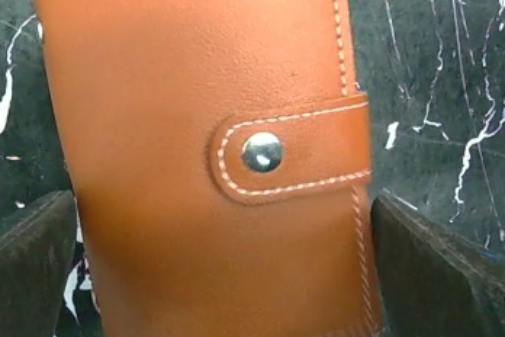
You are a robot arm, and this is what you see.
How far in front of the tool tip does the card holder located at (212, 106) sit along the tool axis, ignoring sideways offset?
0.4 inches.
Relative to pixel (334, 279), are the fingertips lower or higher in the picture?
Higher.
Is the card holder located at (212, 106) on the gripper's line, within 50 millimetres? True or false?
True.
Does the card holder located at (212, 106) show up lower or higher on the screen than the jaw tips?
Higher.
